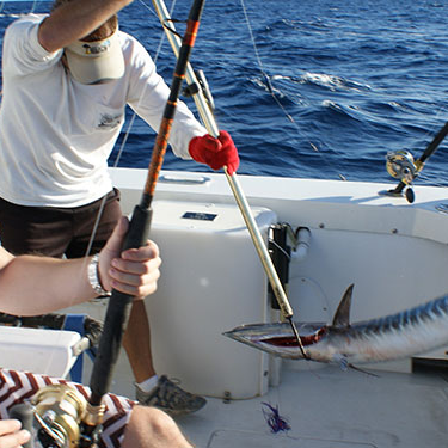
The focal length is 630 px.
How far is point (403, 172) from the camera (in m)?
2.676
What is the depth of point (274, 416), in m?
2.482
